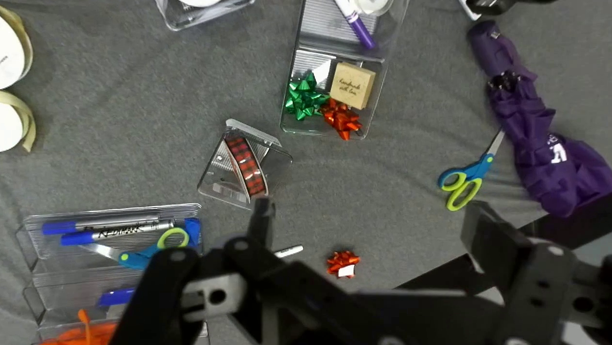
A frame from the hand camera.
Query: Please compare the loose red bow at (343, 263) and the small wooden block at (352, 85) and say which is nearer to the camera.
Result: The small wooden block.
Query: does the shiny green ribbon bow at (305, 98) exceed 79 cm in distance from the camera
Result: No.
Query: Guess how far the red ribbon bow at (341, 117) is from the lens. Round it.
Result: 49 cm.
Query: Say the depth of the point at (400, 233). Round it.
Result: 70 cm.
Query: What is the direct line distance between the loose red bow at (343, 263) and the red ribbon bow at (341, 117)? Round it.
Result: 30 cm.
